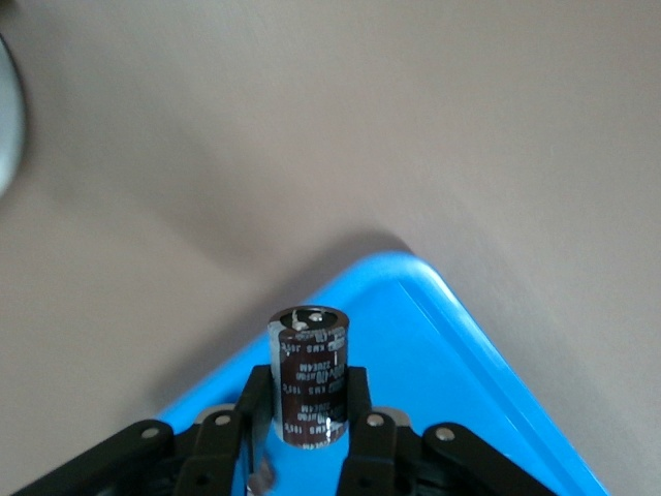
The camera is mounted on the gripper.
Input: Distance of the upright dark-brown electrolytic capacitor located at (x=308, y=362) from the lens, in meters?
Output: Close to 0.137 m.
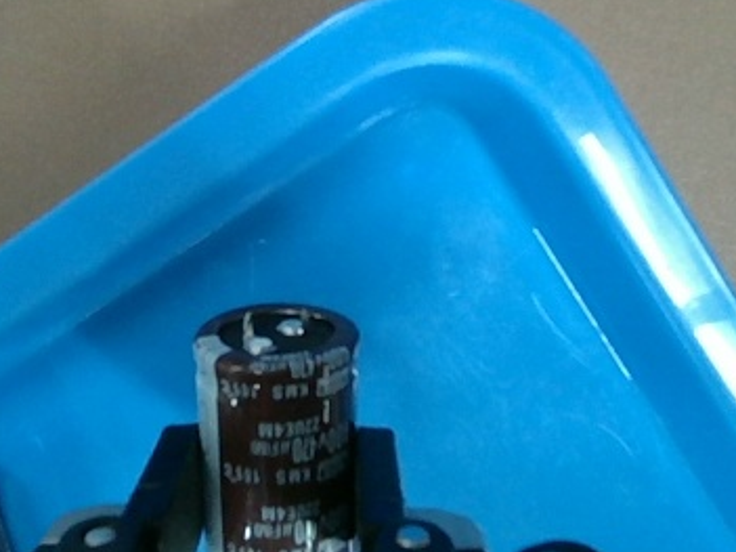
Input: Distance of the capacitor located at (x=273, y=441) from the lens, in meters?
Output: Close to 0.144 m.
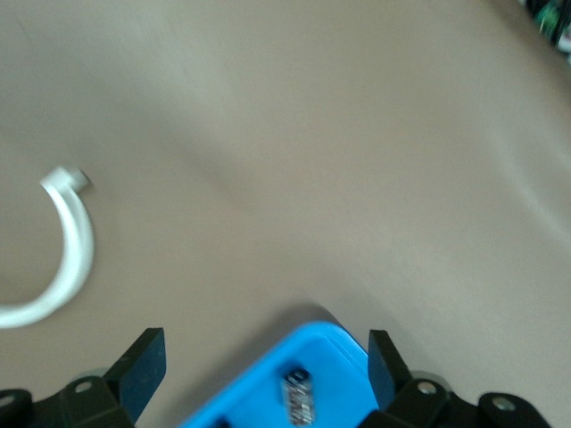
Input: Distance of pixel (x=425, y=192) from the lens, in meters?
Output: Close to 0.341 m.
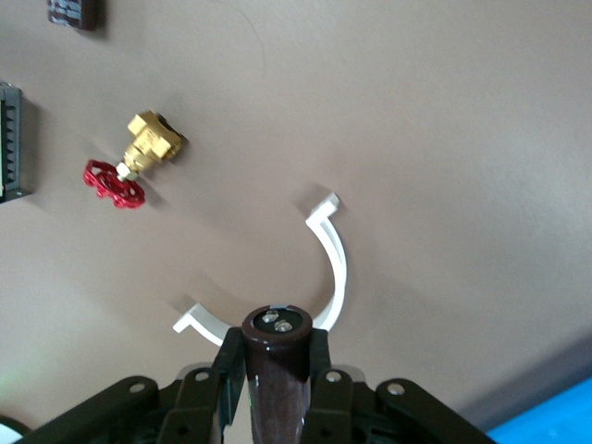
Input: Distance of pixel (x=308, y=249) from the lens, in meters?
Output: Close to 0.310 m.
